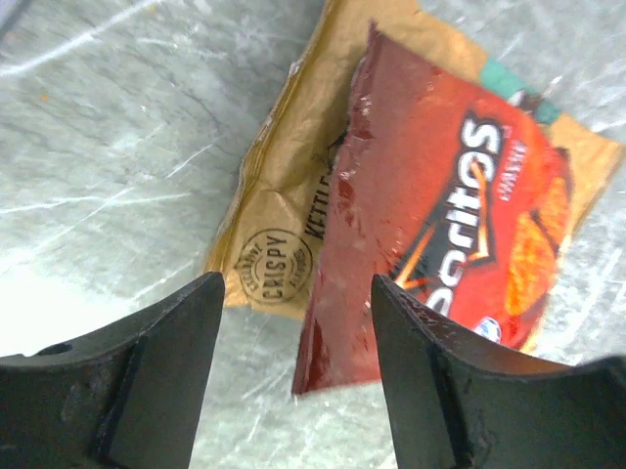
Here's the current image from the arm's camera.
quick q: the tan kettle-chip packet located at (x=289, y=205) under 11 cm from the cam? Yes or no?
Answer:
No
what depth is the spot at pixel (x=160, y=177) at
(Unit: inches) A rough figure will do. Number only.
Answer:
8
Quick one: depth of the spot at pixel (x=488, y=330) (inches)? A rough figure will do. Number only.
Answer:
10
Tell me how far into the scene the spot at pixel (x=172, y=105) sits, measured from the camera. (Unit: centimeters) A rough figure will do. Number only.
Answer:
21
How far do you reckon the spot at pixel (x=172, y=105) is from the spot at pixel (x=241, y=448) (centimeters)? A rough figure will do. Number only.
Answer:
23
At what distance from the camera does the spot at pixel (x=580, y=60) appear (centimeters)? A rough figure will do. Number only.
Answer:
30
